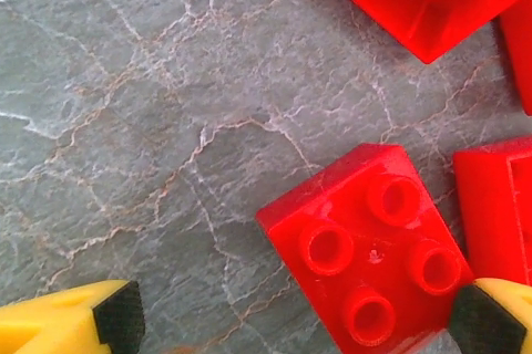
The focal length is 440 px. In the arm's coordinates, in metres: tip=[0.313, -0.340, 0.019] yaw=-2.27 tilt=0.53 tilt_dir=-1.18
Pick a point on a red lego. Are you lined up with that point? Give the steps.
Red lego: at (365, 242)
Spot straight below the gripper: (300, 299)
Error right in the image ≈ 0.010 m
Error up in the image ≈ 0.014 m
Image right, in the arm's axes = (cos(yaw), sin(yaw)) = (cos(-2.27), sin(-2.27)) = (-0.644, -0.765)
Image up, in the arm's axes = (-sin(yaw), cos(yaw)) = (0.765, -0.644)
Move = error right × image right + error up × image up = 0.010 × (-0.644, -0.765) + 0.014 × (0.765, -0.644) = (0.004, -0.017) m
New position = tip + move = (0.313, -0.340) + (0.004, -0.017) = (0.317, -0.357) m
Length of the move = √(0.004² + (-0.017)²) = 0.017 m
Lined up (within 0.02 m)? 0.017 < 0.02, so yes
